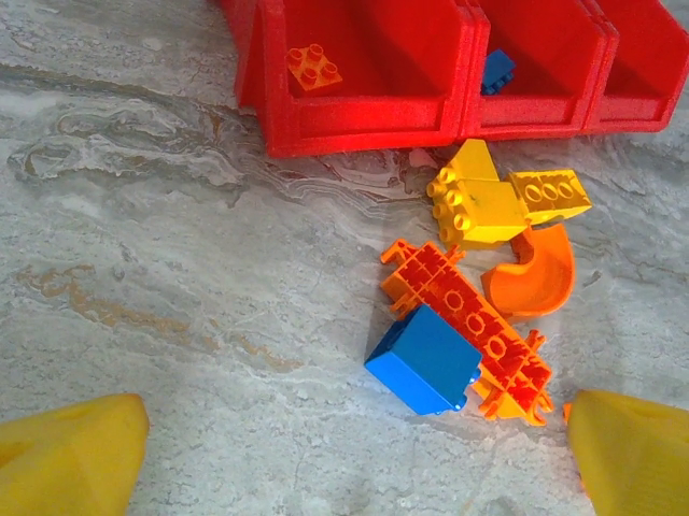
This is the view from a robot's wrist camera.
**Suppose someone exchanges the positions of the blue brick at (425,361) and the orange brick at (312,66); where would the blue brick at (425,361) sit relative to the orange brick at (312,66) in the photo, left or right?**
left

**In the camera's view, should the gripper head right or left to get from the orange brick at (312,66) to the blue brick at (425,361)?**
right

